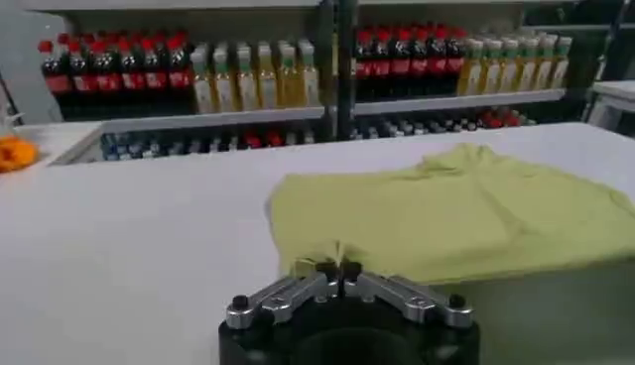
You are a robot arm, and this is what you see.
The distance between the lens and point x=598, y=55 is 117.6 centimeters.
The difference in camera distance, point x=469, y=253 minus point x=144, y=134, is -88.4 centimeters.
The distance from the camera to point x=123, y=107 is 106.5 centimeters.
